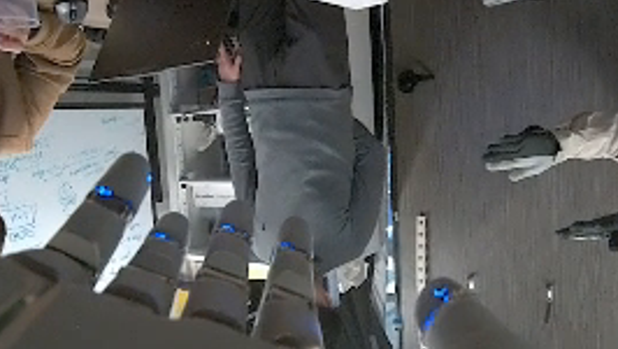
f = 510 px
Q: Could you estimate how far the spot at <563, 5> is from the camera? Report lengths in m.
A: 1.49 m.
Q: Length of the straight line joining the spot at <8, 124> and the spot at <595, 66>? Report lengths in m.
A: 1.55 m.
Q: Can you tell me whether the spot at <540, 326> or the spot at <8, 124> is closer to the camera?
A: The spot at <8, 124>.
Q: Distance of the spot at <396, 77> from the lens? Report lengths in m.
A: 1.87 m.
Q: I'd like the distance from the camera to the spot at <368, 70>. Report lengths in m.
A: 1.83 m.
